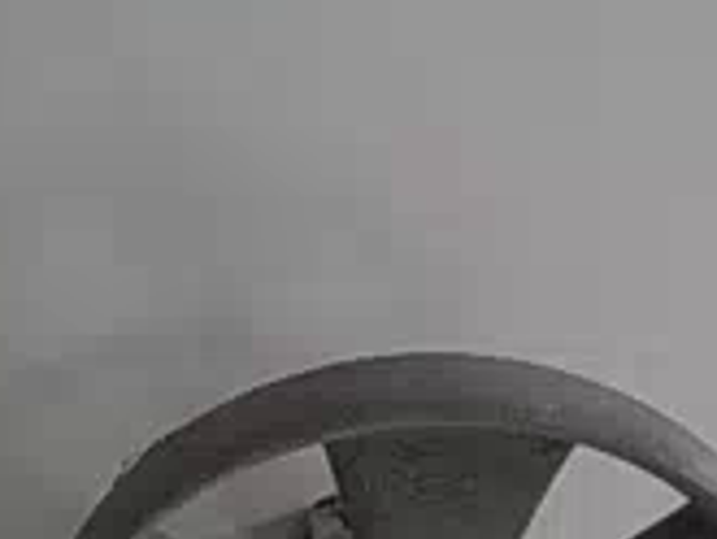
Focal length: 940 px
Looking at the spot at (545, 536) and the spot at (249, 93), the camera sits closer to the spot at (249, 93).
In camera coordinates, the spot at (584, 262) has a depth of 46.7 centimeters.
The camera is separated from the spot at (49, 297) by 41.6 centimeters.
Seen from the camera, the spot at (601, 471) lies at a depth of 49.1 centimeters.
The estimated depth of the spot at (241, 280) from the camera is 43.4 centimeters.
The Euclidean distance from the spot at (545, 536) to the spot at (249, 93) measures 26.8 centimeters.
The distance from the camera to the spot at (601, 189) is 46.3 centimeters.
